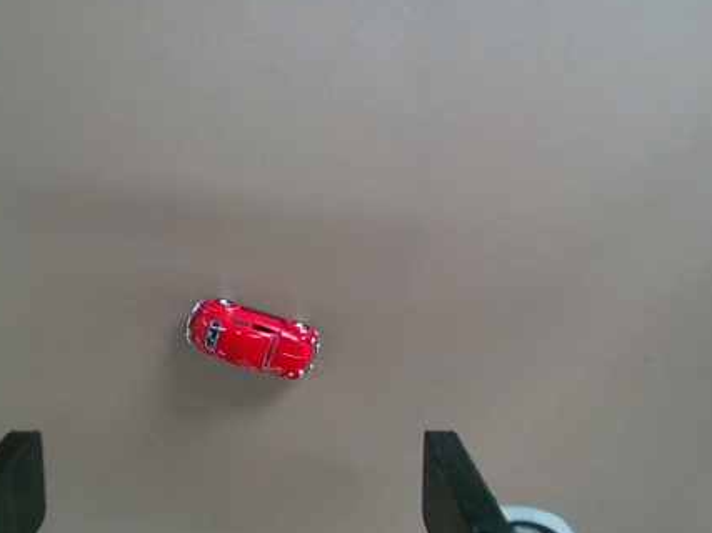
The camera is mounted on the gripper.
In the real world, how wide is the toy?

4.7 cm

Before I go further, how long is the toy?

11.2 cm

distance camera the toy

52.4 cm

